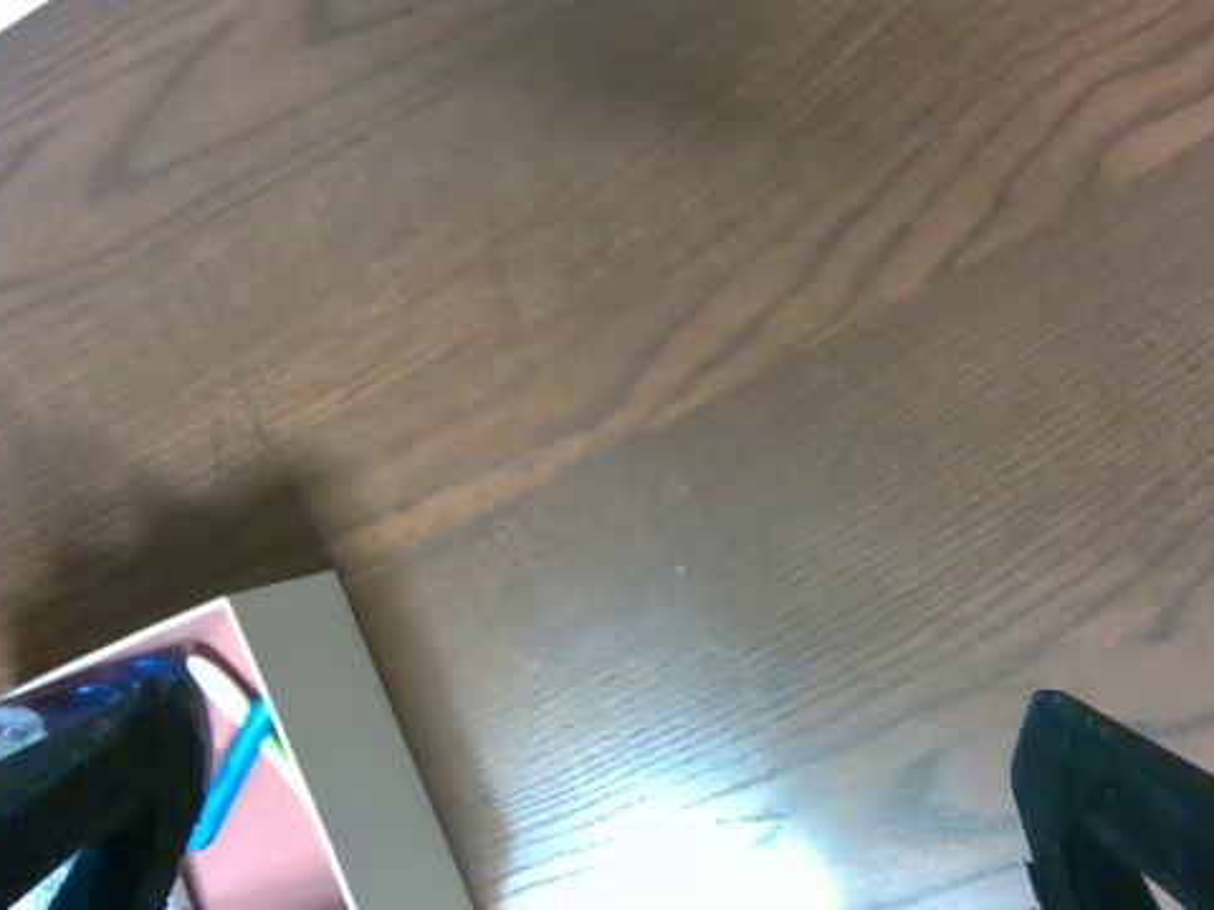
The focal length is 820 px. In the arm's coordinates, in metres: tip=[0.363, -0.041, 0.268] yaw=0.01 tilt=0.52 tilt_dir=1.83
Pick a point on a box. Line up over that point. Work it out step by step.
Box: at (330, 843)
Where the gripper would land: (697, 573)
Offset right in the image: about -0.133 m
Offset up in the image: about -0.097 m
Image right, in the arm's axes = (cos(yaw), sin(yaw)) = (cos(0.01), sin(0.01)) = (1.000, 0.010)
Image up, in the arm's axes = (-sin(yaw), cos(yaw)) = (-0.010, 1.000)
Move = offset right * image right + offset up * image up = -0.133 * (1.000, 0.010) + (-0.097) * (-0.010, 1.000) = (-0.132, -0.098) m
New position = tip + move = (0.363, -0.041) + (-0.132, -0.098) = (0.231, -0.139) m
Length of the move = sqrt((-0.132)^2 + (-0.098)^2) = 0.164 m
Lined up before moving (within 0.02 m)? 0.164 >= 0.02, so no
